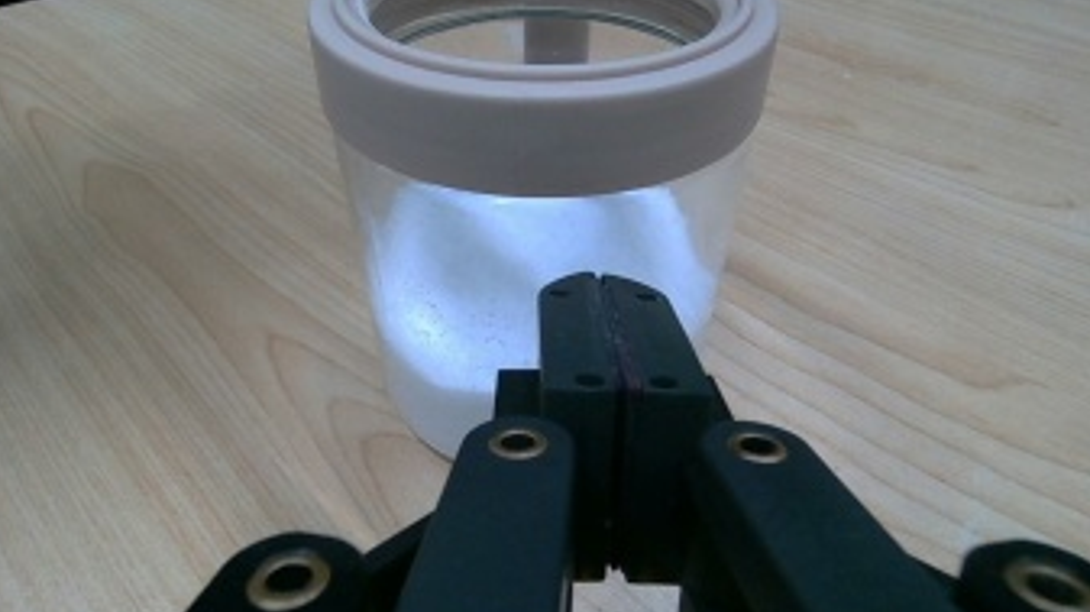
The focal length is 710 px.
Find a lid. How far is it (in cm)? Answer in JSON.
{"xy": [548, 40], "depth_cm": 15.3}
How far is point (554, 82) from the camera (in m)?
0.094
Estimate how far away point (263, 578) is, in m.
0.058
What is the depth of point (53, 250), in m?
0.215
